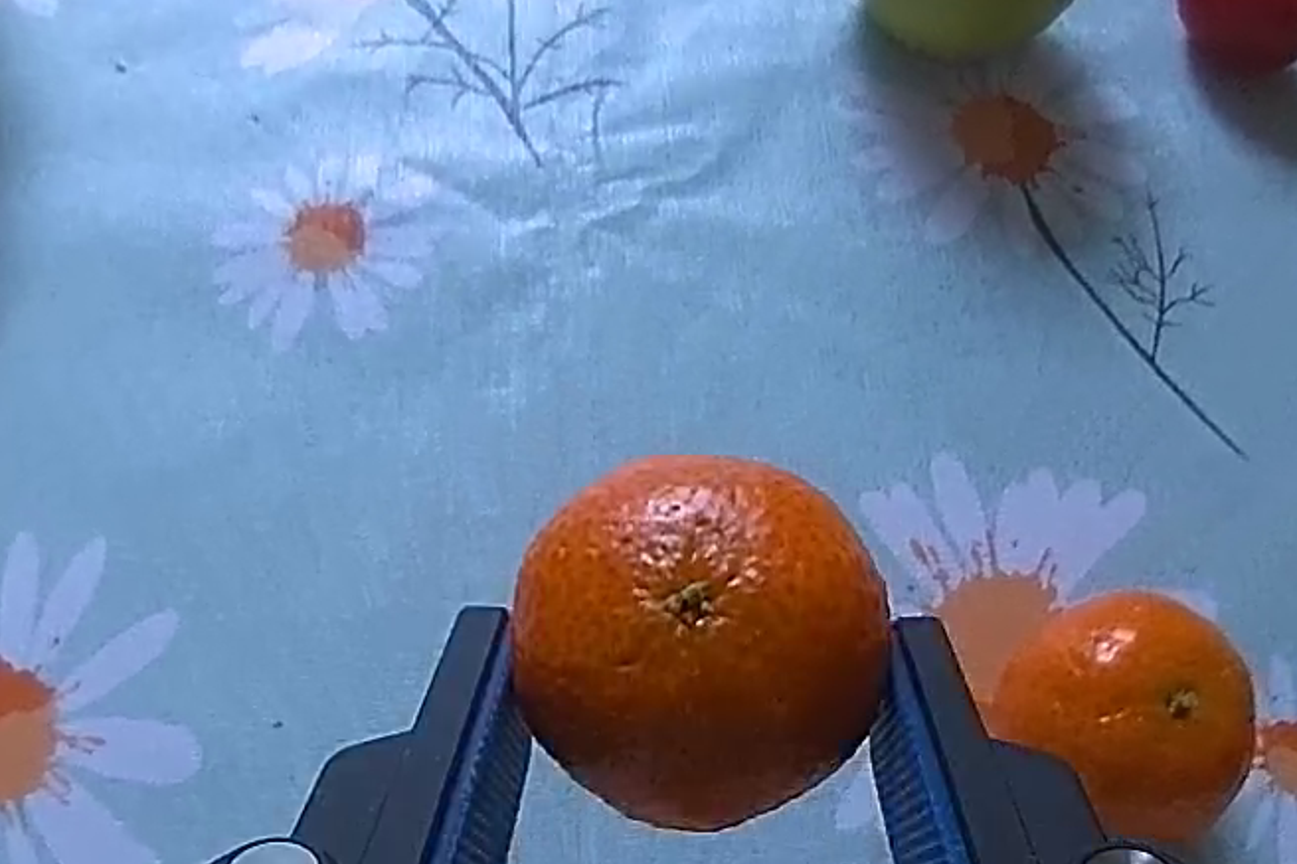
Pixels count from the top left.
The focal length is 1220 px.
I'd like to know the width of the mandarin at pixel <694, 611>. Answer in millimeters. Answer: approximately 34 mm
